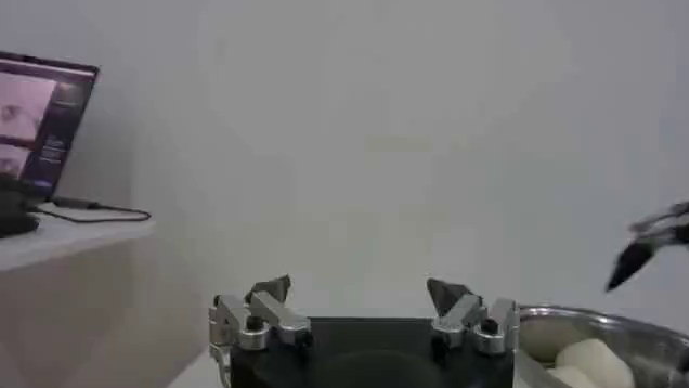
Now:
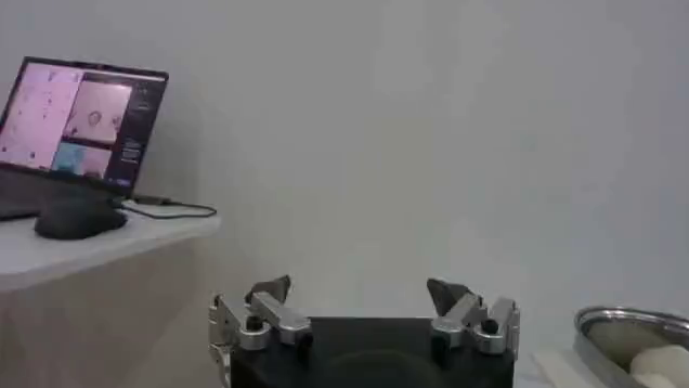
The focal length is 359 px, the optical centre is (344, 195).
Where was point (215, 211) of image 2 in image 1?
[148, 216]
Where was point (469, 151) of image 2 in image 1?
[411, 155]
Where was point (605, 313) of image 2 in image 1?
[531, 311]
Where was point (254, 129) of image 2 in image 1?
[194, 130]
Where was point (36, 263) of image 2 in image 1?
out of view
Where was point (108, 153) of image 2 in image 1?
[26, 151]
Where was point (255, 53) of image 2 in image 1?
[196, 51]
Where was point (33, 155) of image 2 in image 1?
out of view
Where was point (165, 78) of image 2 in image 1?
[94, 72]
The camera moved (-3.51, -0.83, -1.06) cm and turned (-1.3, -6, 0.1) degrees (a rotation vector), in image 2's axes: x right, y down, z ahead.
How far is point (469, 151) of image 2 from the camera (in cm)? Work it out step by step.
Same point in image 1: (411, 155)
Lens distortion: small
Corrected for the turn = (411, 155) rotated by (1.3, 6, -0.1) degrees = (451, 145)
Shift in x = 451 - 469 = -18 px
Pixels from centre = 451 - 344 = 107 px
Depth = (focal length · move right - pixels from centre · move ahead) / shift = (359 · (-3.51) - 107 · (-1.06)) / (-18) = (-1260.09 - (-113.42)) / (-18) = -1146.67 / (-18) = 63.7 cm
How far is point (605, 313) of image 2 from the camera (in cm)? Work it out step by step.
Same point in image 1: (531, 311)
Lens distortion: small
Corrected for the turn = (531, 311) rotated by (1.3, 6, -0.1) degrees = (580, 309)
Shift in x = 580 - 605 = -25 px
Pixels from centre = 580 - 344 = 236 px
Depth = (focal length · move right - pixels from centre · move ahead) / shift = (359 · (-3.51) - 236 · (-1.06)) / (-25) = (-1260.09 - (-250.16)) / (-25) = -1009.93 / (-25) = 40.4 cm
